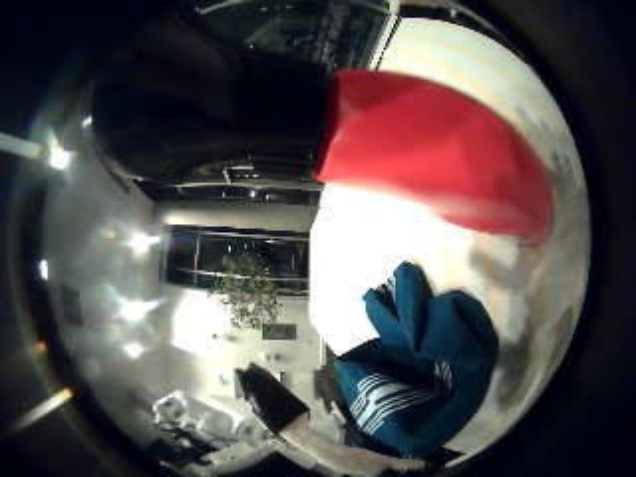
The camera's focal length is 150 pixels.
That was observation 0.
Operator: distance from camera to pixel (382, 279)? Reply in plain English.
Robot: Roughly 0.34 m.
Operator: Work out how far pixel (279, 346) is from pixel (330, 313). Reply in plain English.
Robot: Straight line: 2.99 m.
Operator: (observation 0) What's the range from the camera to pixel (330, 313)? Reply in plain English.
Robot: Around 0.71 m.
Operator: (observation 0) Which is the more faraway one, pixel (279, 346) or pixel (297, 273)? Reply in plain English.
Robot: That would be pixel (297, 273).
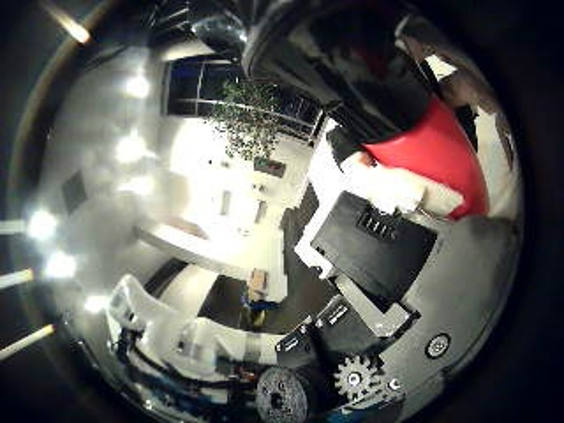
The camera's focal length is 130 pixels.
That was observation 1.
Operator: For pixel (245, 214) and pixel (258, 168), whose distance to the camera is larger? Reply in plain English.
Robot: The more distant is pixel (245, 214).
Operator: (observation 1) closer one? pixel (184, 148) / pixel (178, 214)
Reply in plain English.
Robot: Pixel (184, 148) is in front.
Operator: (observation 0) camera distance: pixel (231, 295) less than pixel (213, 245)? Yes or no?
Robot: Yes.
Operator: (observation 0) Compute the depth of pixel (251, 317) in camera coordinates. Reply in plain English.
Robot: The camera is 2.08 m from pixel (251, 317).
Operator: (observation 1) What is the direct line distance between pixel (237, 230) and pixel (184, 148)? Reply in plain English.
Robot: I get 2.85 m.
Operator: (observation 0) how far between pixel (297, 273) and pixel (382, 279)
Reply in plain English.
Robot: Just about 4.35 m.
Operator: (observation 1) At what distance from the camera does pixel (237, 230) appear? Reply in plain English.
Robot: I'd say 4.17 m.
